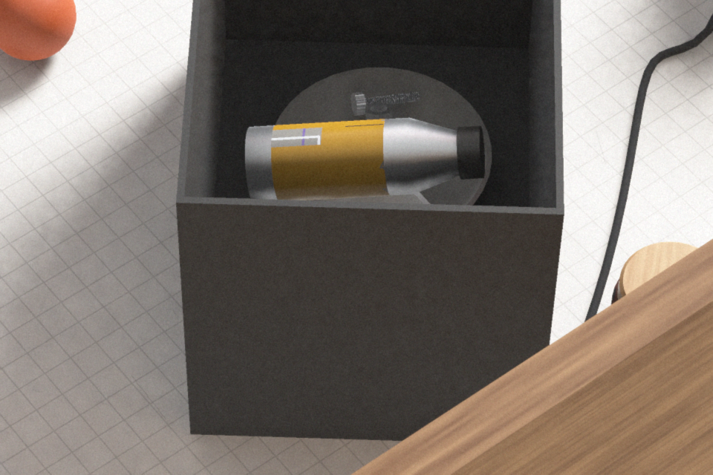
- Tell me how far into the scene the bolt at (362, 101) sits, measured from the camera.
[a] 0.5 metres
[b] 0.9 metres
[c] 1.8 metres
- c
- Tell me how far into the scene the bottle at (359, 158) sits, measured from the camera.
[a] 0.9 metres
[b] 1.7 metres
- b
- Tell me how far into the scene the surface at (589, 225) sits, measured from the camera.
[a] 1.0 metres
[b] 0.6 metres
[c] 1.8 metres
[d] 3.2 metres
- c
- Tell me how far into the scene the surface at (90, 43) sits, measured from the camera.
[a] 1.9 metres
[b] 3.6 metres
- a
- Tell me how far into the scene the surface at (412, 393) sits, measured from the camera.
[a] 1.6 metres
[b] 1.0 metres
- a
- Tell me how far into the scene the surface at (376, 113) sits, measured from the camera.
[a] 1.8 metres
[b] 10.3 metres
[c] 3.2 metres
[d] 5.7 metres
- a
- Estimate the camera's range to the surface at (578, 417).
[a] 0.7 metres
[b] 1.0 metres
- b
